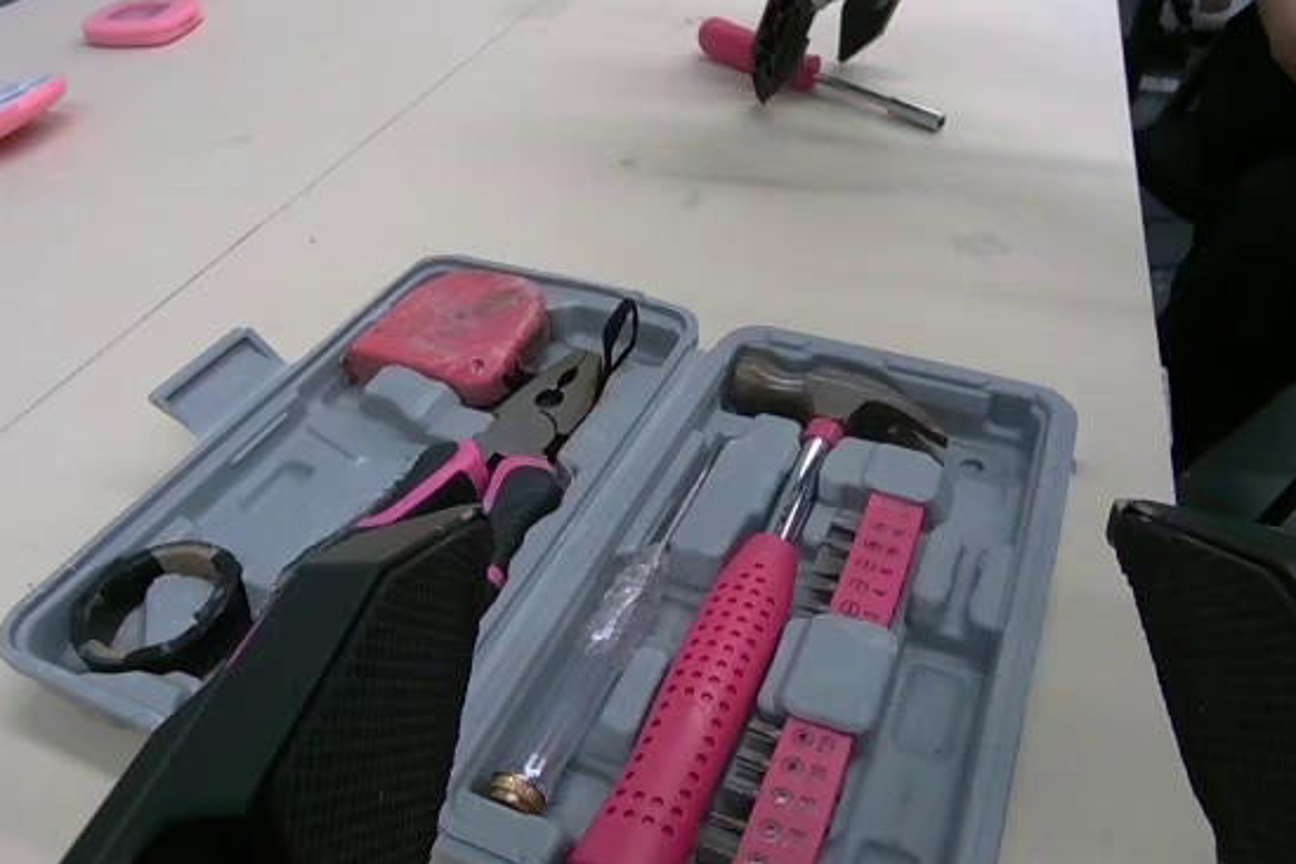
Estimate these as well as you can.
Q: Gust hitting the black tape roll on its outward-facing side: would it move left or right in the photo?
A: Right
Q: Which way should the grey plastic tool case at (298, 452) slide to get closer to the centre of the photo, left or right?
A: Right
